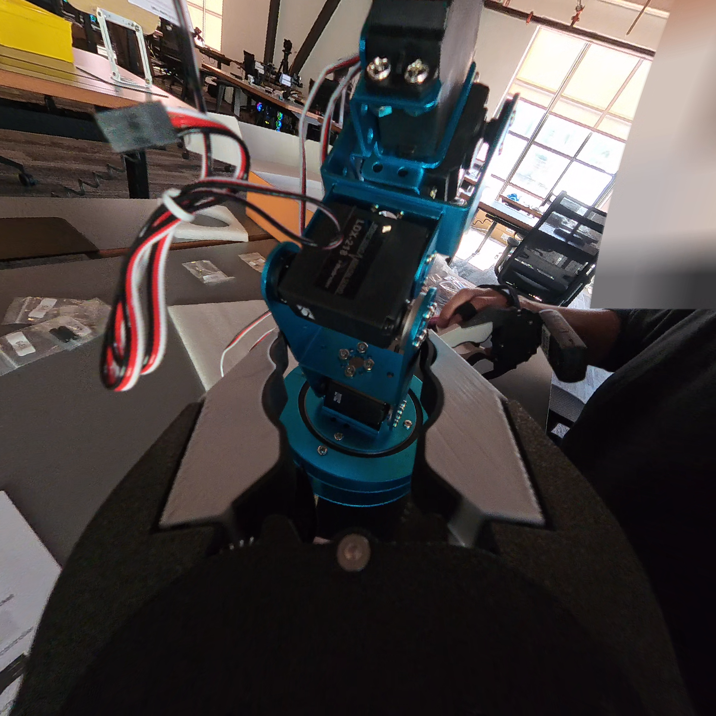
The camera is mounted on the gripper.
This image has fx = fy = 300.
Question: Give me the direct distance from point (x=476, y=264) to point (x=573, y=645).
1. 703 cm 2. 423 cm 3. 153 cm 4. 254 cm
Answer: 2

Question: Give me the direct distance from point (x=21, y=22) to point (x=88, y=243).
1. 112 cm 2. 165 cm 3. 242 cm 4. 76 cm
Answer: 1

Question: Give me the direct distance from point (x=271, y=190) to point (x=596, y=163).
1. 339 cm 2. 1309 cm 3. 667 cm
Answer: 3

